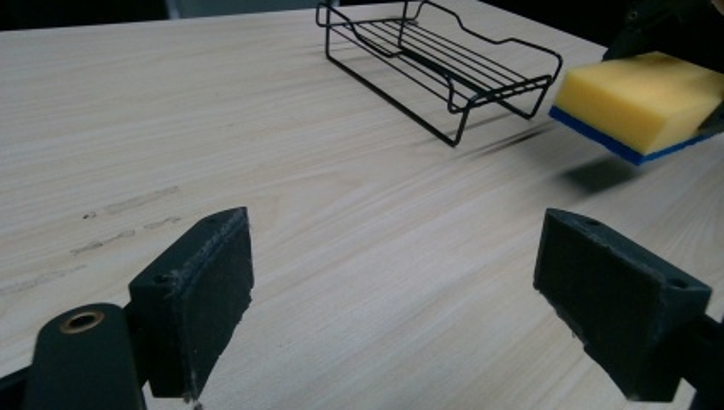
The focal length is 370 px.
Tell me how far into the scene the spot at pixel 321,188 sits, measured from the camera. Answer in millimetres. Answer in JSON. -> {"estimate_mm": 247}
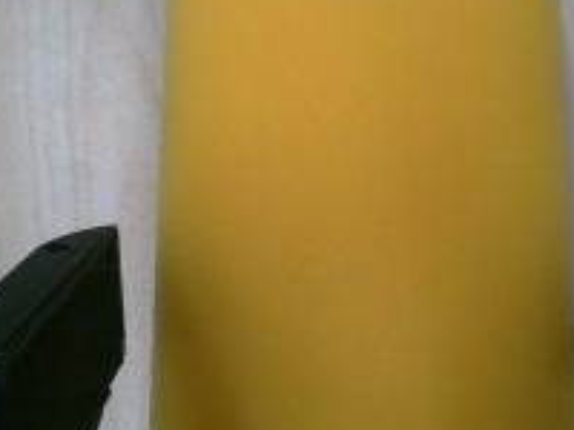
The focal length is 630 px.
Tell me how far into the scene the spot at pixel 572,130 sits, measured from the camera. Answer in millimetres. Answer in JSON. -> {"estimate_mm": 138}
